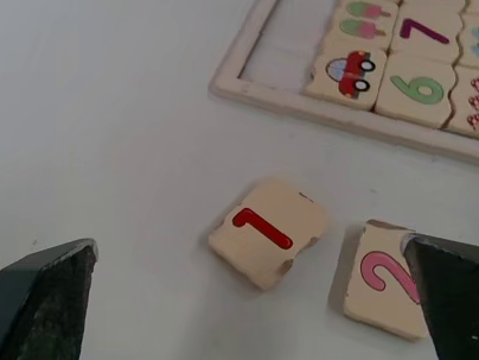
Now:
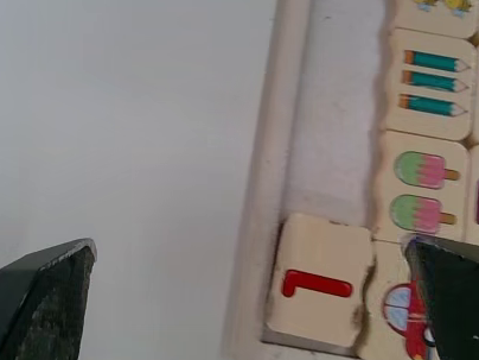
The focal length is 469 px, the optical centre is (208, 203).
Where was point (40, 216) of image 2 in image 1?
[111, 9]
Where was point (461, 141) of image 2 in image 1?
[394, 1]
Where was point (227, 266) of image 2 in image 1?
[224, 42]
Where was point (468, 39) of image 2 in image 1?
out of view
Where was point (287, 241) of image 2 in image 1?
[267, 32]
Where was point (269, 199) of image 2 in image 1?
[260, 15]
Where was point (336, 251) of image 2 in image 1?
[299, 38]
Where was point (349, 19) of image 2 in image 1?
out of view
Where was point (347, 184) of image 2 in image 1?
[313, 14]
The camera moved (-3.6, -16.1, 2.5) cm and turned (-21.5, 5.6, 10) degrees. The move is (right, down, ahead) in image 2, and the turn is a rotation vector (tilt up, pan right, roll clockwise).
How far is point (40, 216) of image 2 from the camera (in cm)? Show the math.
Same point in image 1: (111, 9)
Lens distortion: small
Without the rotation = (111, 9) rotated by (21.5, -5.6, -10) degrees = (-34, -227)
Disparity in y = -227 - 216 = -443 px
Pixels from centre = -227 - 203 = -430 px
Depth = (focal length * move down - pixels from centre * move ahead) / disparity = (469 * (-16.1) - (-430) * 2.5) / (-443) = (-7550.9 - (-1075)) / (-443) = -6475.9 / (-443) = 14.6 cm
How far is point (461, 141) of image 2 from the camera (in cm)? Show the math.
Same point in image 1: (394, 1)
Lens distortion: small
Without the rotation = (394, 1) rotated by (21.5, -5.6, -10) degrees = (325, -286)
Disparity in y = -286 - 141 = -427 px
Pixels from centre = -286 - 203 = -489 px
Depth = (focal length * move down - pixels from centre * move ahead) / disparity = (469 * (-16.1) - (-489) * 2.5) / (-427) = (-7550.9 - (-1222.5)) / (-427) = -6328.4 / (-427) = 14.8 cm
